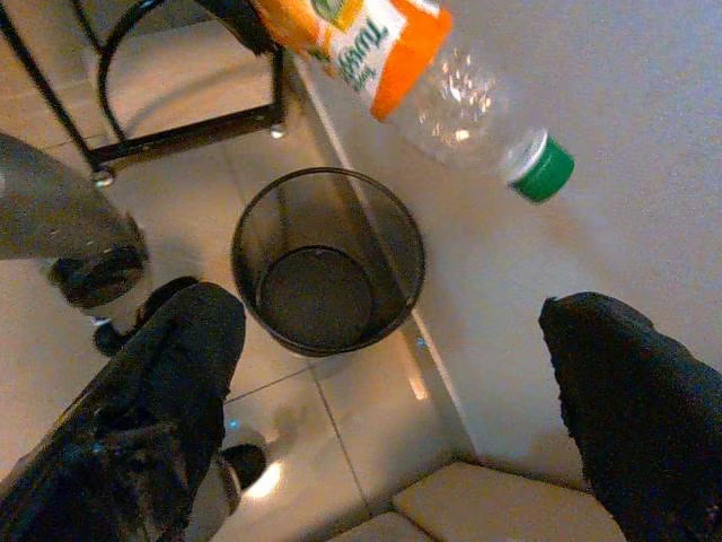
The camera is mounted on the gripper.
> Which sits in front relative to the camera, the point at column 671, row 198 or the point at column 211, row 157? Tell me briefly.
Looks like the point at column 671, row 198.
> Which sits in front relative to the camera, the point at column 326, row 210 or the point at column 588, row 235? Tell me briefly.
Looks like the point at column 588, row 235.
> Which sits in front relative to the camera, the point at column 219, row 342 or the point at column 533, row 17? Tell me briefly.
Looks like the point at column 219, row 342.
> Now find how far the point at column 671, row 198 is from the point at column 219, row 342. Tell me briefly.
29.3 cm or so.
